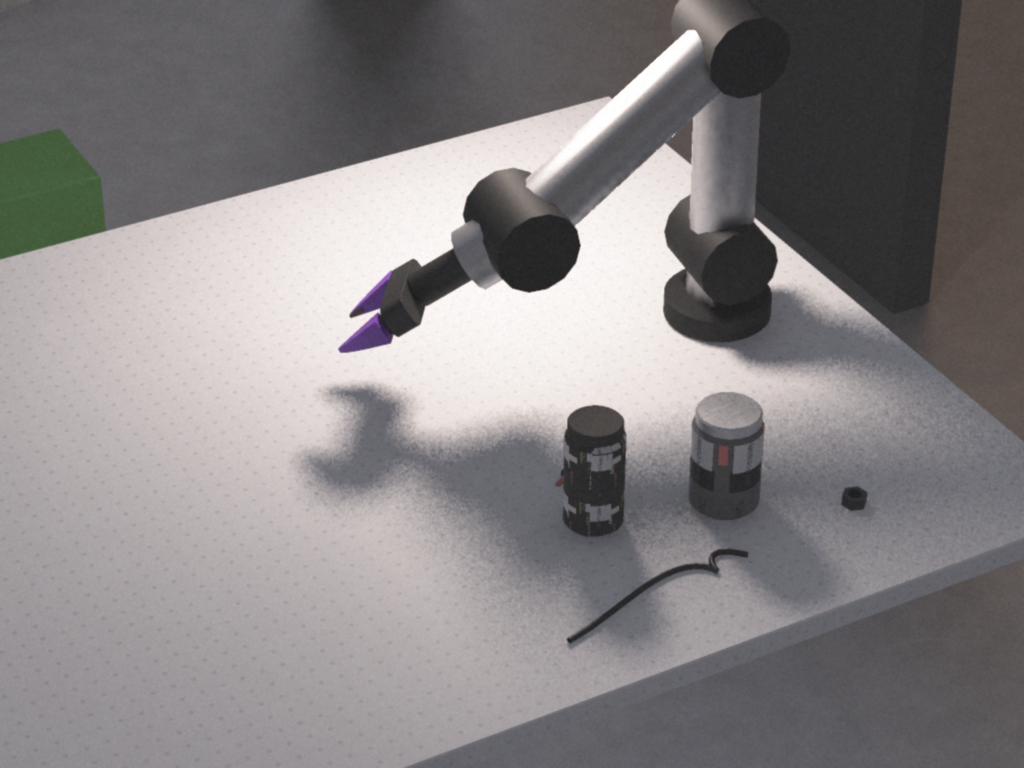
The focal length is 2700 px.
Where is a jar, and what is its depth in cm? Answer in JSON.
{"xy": [726, 456], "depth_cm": 290.7}
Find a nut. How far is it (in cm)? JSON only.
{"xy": [854, 498], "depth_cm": 297.5}
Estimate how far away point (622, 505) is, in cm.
293.2
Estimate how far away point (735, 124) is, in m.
3.108
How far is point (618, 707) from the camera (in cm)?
274.8
